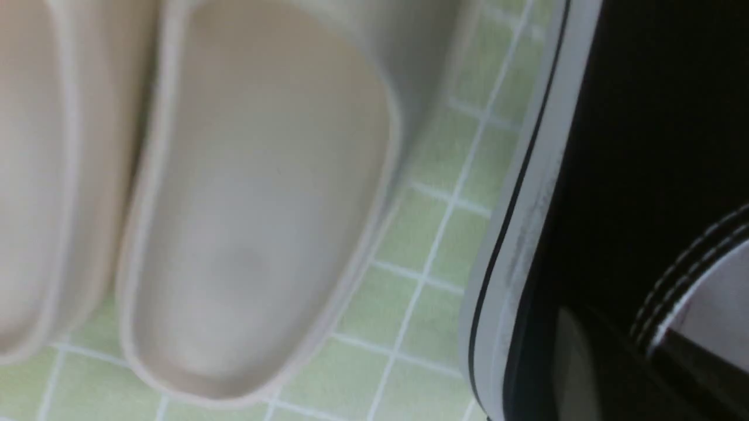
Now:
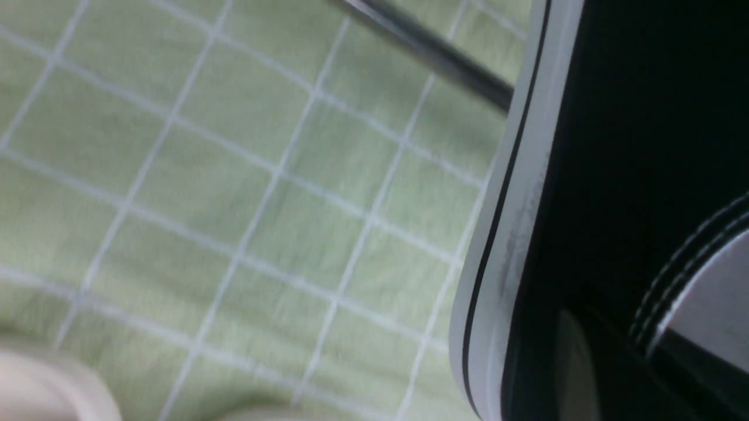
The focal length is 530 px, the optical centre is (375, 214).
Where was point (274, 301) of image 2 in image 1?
out of view
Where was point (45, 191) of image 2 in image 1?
out of view
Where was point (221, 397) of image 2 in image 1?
out of view
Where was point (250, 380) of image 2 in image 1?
out of view
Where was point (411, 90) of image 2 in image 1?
out of view
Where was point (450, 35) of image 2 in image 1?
out of view
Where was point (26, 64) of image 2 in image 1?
out of view
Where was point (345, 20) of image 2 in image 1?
out of view
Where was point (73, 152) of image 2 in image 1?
out of view
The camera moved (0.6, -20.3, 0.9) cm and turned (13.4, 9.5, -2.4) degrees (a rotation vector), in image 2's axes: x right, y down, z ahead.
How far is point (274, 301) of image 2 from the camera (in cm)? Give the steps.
Match in image 1: out of view, so can't triangulate
Depth by eye: about 23.9 cm
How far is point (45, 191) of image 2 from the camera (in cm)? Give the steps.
Match in image 1: out of view, so can't triangulate
Depth by eye: about 21.2 cm
